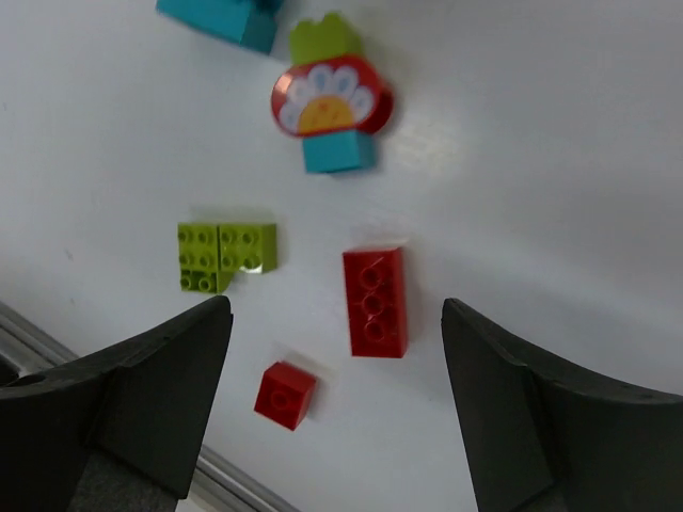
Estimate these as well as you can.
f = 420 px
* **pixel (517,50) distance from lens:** 217 millimetres.
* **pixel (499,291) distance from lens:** 239 millimetres.
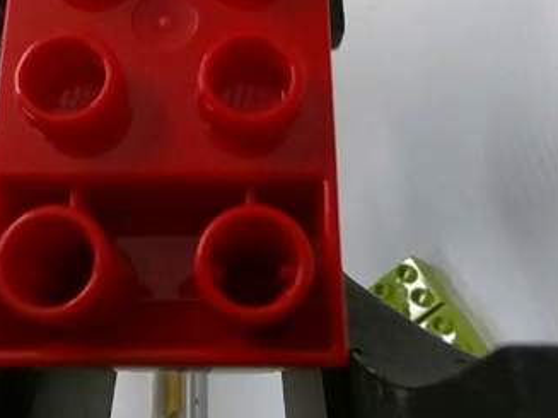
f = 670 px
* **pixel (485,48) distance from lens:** 401 millimetres.
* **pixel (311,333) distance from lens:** 68 millimetres.
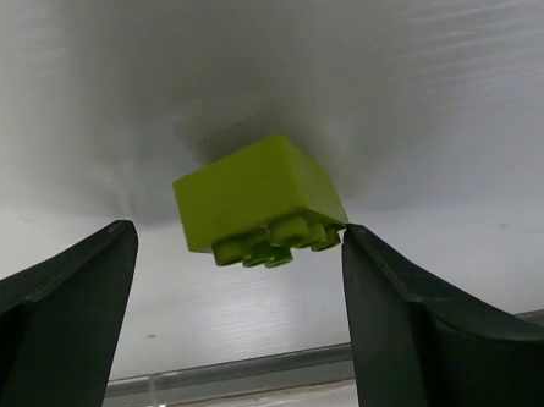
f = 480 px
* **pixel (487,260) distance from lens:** 201 millimetres.
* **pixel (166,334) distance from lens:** 226 millimetres.
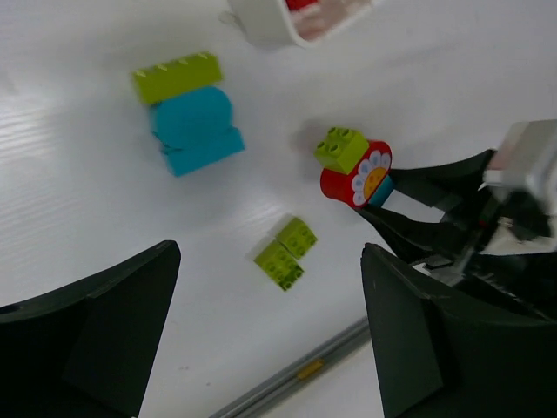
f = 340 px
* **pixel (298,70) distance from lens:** 325 millimetres.
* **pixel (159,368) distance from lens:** 342 millimetres.
